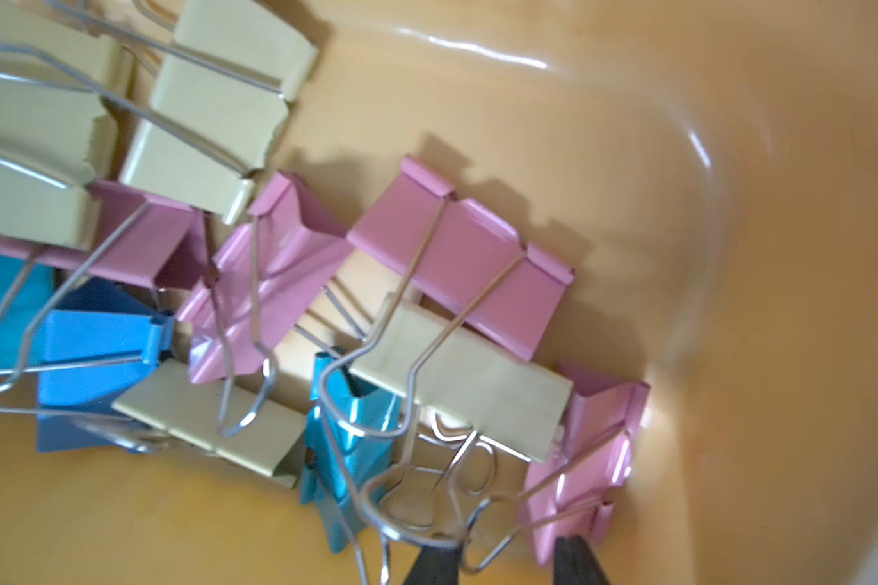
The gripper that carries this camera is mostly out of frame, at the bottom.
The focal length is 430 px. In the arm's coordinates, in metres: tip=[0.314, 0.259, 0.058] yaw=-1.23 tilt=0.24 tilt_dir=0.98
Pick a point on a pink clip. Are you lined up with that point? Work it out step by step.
Pink clip: pixel (586, 446)
Spot straight below the gripper: (517, 451)
Gap right in the image ≈ 0.020 m
Gap up in the image ≈ 0.011 m
Image right, in the arm's axes = (cos(yaw), sin(yaw)) = (cos(-1.23), sin(-1.23)) = (0.334, -0.942)
Image up, in the arm's axes = (-sin(yaw), cos(yaw)) = (0.942, 0.334)
Move = gap right * image right + gap up * image up = 0.020 * (0.334, -0.942) + 0.011 * (0.942, 0.334) = (0.017, -0.015) m
Goal = tip + move = (0.314, 0.259) + (0.017, -0.015) = (0.331, 0.244) m
Length of the move = sqrt(0.017^2 + (-0.015)^2) = 0.023 m
Lined up (within 0.02 m)? 0.023 >= 0.02, so no
